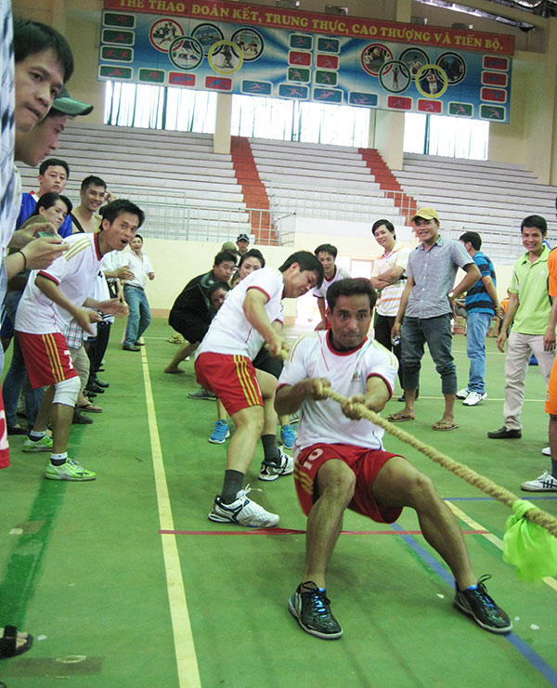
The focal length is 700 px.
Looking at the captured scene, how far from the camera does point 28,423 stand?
18.6 feet

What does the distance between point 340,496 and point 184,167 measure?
788 inches

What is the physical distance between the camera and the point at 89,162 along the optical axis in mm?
20859

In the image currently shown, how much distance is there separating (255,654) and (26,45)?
217 cm

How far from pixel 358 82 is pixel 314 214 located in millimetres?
4086

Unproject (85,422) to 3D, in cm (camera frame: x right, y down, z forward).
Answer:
(-166, 68, 609)

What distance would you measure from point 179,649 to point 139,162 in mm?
20742

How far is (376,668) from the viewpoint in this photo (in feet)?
8.44

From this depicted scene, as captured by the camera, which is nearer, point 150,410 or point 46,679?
point 46,679

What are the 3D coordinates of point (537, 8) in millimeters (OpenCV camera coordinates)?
(8800, -11407, 23984)

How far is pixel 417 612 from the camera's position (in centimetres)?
304

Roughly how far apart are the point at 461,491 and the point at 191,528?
1.96 m

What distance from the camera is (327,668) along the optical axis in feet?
8.39

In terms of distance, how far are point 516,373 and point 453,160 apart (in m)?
21.1

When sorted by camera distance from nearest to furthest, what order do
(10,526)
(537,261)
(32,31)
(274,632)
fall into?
(32,31) < (274,632) < (10,526) < (537,261)

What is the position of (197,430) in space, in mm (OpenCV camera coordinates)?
(-710, 755, 6160)

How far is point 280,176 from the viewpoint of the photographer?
22.5 m

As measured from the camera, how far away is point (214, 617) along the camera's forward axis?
289cm

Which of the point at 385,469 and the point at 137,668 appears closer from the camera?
the point at 137,668

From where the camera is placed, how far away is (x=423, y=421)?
271 inches

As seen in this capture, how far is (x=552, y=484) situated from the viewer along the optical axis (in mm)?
4742

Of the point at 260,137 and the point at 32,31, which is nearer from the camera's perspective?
the point at 32,31

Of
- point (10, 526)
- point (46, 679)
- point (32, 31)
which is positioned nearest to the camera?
point (32, 31)
